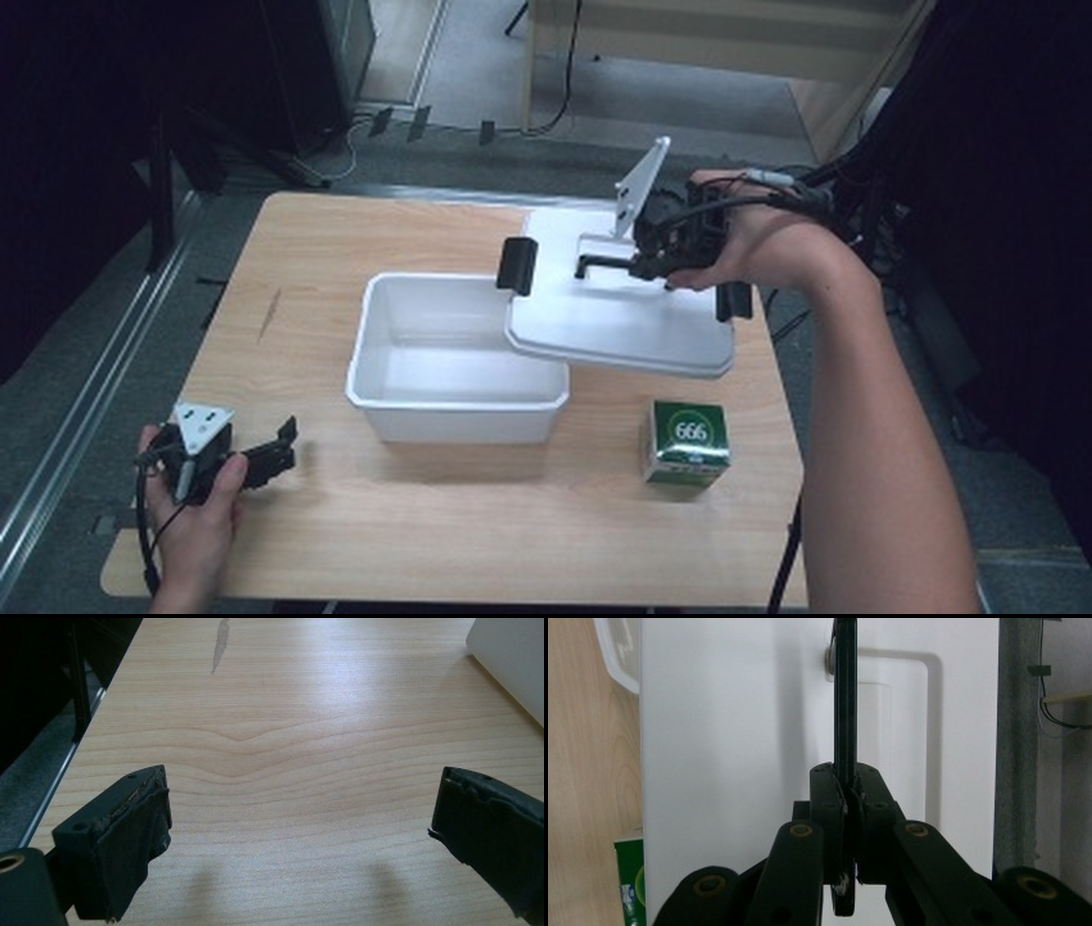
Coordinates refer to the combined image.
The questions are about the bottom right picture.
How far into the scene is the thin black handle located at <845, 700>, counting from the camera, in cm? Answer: About 9.2 centimeters.
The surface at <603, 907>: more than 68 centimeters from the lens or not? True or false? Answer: False.
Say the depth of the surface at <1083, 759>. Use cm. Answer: About 132.7 centimeters.
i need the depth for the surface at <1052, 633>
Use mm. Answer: About 1225 millimeters.
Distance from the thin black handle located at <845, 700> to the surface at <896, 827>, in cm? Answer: About 4.4 centimeters.
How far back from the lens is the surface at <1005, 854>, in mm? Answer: About 1231 millimeters.
